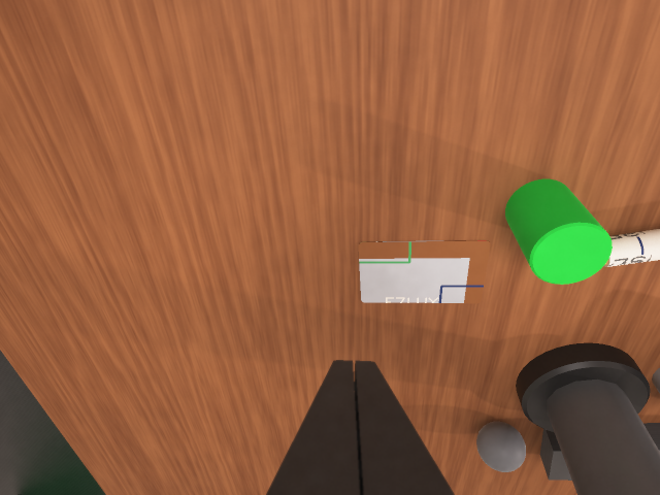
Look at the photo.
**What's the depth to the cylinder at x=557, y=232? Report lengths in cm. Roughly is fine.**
approximately 20 centimetres

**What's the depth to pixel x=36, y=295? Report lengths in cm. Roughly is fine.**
approximately 34 centimetres

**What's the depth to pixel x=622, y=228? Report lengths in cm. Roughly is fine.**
approximately 25 centimetres

